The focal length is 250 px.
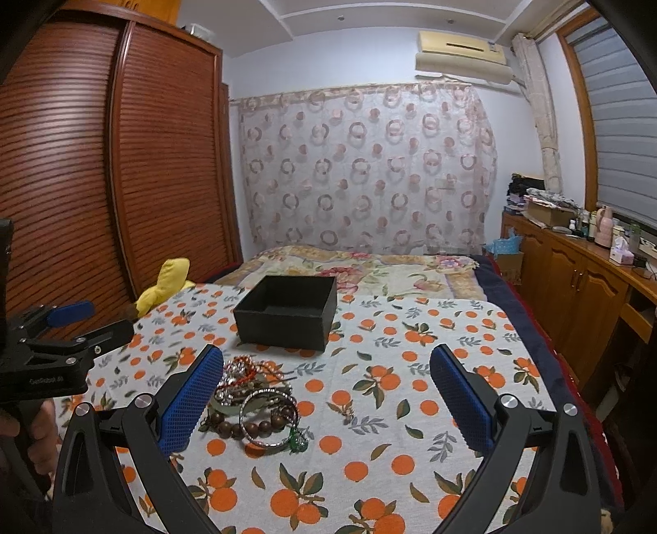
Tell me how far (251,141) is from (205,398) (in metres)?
2.503

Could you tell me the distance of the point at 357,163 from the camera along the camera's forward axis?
200.0 centimetres

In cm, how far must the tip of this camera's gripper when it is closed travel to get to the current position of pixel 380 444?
14.7

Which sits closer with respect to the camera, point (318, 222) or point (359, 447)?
point (359, 447)

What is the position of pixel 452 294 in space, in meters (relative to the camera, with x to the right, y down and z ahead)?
(0.552, 0.077, 1.020)

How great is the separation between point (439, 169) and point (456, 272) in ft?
3.650

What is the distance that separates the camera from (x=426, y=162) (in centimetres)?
185.6

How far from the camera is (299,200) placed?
7.302 ft

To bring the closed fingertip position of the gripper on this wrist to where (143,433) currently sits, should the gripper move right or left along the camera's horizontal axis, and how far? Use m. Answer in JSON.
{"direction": "left", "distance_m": 0.053}

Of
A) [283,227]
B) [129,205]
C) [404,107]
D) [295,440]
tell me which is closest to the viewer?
[295,440]

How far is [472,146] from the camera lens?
1.678 m

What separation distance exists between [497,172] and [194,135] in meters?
2.299

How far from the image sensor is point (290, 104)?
6.209 feet

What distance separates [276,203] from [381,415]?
2.277 metres

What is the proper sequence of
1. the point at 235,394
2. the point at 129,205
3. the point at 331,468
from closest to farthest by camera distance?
the point at 331,468, the point at 235,394, the point at 129,205

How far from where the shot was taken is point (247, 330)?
1.124ft

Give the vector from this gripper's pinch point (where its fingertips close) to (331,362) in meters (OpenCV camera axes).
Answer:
(0.005, 0.073, 0.184)

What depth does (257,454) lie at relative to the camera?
19.0cm

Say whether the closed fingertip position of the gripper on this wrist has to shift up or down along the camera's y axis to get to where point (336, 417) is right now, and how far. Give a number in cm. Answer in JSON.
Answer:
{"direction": "down", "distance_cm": 10.8}

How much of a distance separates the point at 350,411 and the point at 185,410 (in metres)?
0.206

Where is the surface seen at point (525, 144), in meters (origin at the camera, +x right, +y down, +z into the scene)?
(1.793, -1.198, 1.510)

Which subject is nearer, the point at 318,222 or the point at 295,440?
the point at 295,440

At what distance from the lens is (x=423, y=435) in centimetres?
19.9

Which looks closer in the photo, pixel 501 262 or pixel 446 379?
pixel 446 379

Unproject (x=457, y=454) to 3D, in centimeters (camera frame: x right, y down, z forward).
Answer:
(12.1, 16.4, 16.9)

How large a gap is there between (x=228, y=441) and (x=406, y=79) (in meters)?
2.474

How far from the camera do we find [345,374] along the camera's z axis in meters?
0.291
